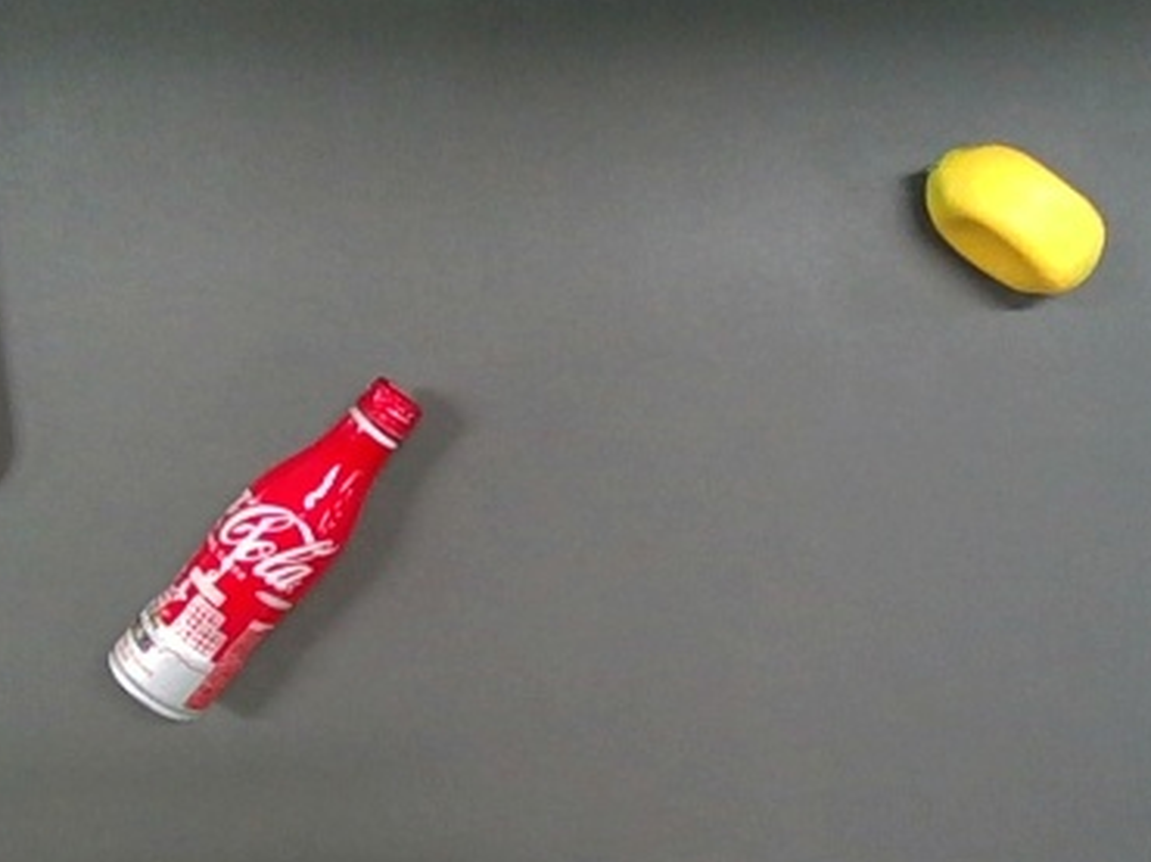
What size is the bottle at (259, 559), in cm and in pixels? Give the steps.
Physical size ≈ 18.7 cm
Endpoints: (140, 698), (404, 392)
Size in pixels = √((404 - 140)² + (698 - 392)²) = 404 px
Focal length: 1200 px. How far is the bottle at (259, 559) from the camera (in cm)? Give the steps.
Distance = focal length × physical size / size in pixels = 1200 × 18.7 / 404 = 55.5 cm
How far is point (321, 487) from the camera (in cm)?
54.8
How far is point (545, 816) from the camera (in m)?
0.610
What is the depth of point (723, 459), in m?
0.588
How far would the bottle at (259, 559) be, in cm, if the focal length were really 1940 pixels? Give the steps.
Distance = focal length × physical size / size in pixels = 1940 × 18.7 / 404 = 89.8 cm
